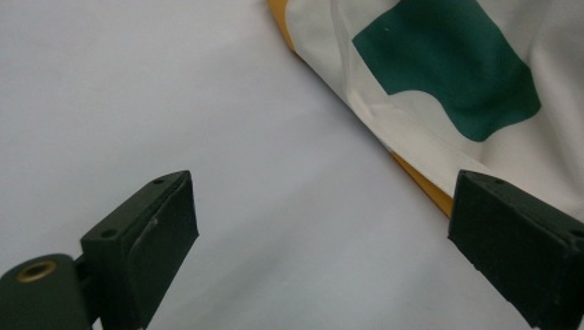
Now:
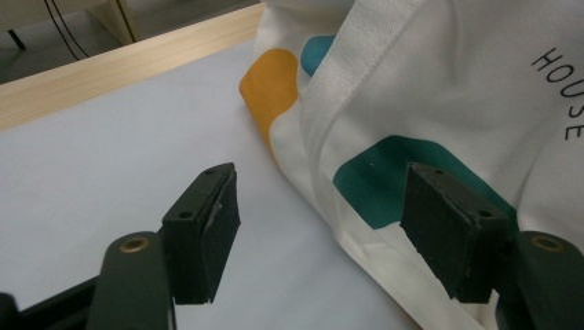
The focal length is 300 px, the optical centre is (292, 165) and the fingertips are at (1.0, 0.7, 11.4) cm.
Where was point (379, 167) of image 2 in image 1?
[396, 31]
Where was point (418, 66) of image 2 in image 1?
out of view
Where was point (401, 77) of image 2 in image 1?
out of view
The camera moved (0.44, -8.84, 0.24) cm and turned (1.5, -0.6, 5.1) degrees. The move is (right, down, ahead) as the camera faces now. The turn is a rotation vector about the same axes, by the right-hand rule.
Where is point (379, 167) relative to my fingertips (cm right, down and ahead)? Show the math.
Same point in image 1: (396, 31)
Lens distortion: small
With the camera's turn undone = (396, 31) rotated by (-1.5, 0.6, -5.1) degrees = (386, 31)
Shift in y = 31 - 167 = -136 px
Pixels from centre = 31 - 165 = -134 px
Depth = (focal length · move down - pixels from centre · move ahead) / shift = (300 · (-8.84) - (-134) · 0.24) / (-136) = (-2652 - (-32.16)) / (-136) = -2619.84 / (-136) = 19.3 cm
Right of the camera = (x - centre x) · depth / focal length = (379 - 292) · 19.3 / 300 = 5.6 cm
Down from the camera = (y - centre y) · depth / focal length = (167 - 165) · 19.3 / 300 = 0.1 cm
From the fingertips = (right, down, depth) - fingertips = (5.6, 0.1, 19.3) - (1.0, 0.7, 11.4) = (4.6, -0.6, 7.9) cm
Between the fingers? no
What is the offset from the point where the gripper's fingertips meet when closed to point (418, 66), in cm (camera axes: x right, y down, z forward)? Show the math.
Same point in image 1: out of view, so can't triangulate
Estimated depth ≈ 14.8 cm
Right of the camera = (x - centre x) · depth / focal length = (418 - 292) · 14.8 / 300 = 6.2 cm
Down from the camera = (y - centre y) · depth / focal length = (66 - 165) · 14.8 / 300 = -4.9 cm
From the fingertips = (right, down, depth) - fingertips = (6.2, -4.9, 14.8) - (1.0, 0.7, 11.4) = (5.2, -5.6, 3.4) cm
Between the fingers? no
